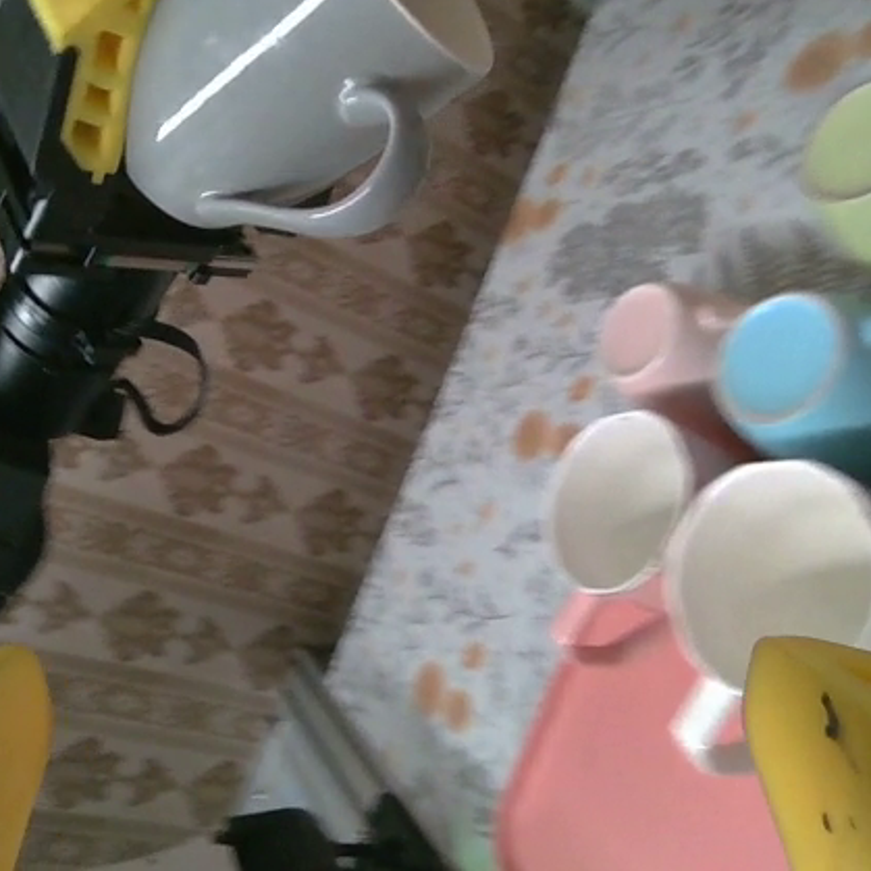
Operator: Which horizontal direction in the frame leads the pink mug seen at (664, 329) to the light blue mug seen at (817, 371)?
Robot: right
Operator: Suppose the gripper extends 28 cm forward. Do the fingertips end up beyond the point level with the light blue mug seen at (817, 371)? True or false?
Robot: true
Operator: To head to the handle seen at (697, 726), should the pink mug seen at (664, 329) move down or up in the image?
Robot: down
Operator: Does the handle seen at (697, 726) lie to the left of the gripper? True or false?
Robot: false
